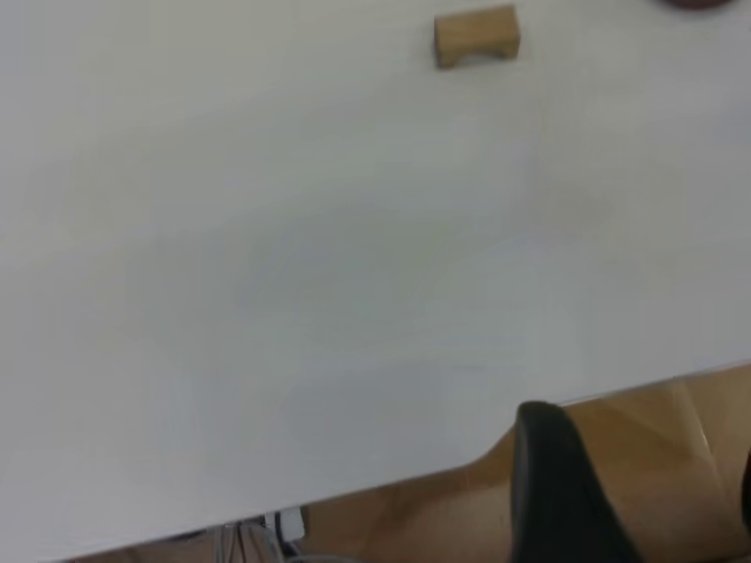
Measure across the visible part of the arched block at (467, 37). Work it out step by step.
True size ≈ 6.4 cm
Edge pixels: (434, 43), (519, 30)
Size in pixels = √((519 − 434)² + (43 − 30)²) = 86 px
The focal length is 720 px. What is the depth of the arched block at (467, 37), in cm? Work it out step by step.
Depth = focal length × true size / size in pixels = 720 × 6.4 / 86 = 53.6 cm
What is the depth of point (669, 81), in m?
0.561
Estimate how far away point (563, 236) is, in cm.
52.5
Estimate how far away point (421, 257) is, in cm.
52.8
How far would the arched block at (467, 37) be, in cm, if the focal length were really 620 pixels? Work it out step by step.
Depth = focal length × true size / size in pixels = 620 × 6.4 / 86 = 46.1 cm
